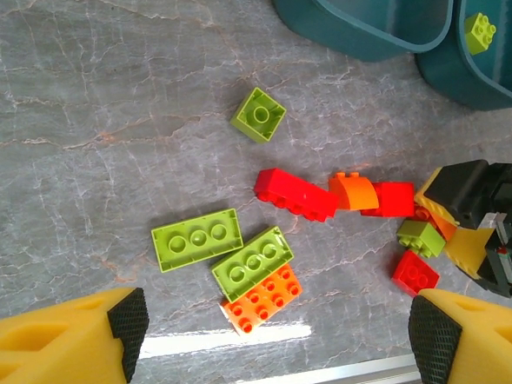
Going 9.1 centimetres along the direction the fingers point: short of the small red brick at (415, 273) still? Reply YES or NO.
YES
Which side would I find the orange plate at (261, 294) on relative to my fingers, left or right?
Left
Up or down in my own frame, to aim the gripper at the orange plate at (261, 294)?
Down
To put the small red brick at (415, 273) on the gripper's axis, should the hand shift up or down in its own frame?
Down
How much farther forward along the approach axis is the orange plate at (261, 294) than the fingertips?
Approximately 13.7 centimetres
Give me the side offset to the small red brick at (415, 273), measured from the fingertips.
Right: 13.3 centimetres
